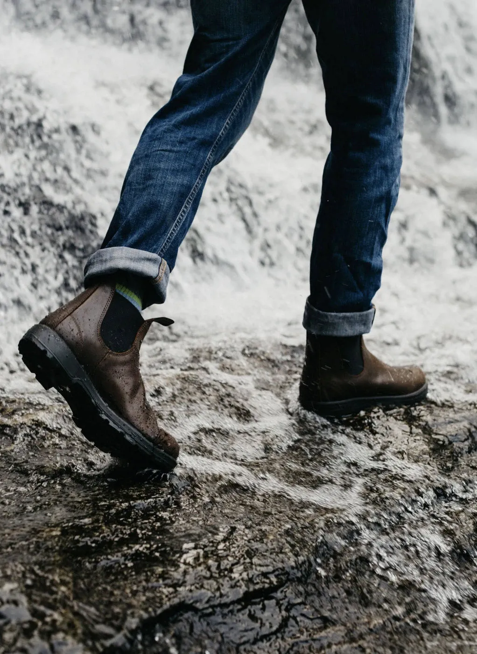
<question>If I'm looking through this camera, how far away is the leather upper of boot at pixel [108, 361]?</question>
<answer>139.2 cm</answer>
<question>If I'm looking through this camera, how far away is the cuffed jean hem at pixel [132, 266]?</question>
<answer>138.5 cm</answer>
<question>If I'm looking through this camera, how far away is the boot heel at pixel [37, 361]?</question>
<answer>135.3 cm</answer>
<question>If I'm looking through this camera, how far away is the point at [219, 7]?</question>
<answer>148.9 cm</answer>
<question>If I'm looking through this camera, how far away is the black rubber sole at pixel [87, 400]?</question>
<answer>136.0 cm</answer>
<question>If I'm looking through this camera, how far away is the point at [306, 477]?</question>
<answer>153.3 cm</answer>
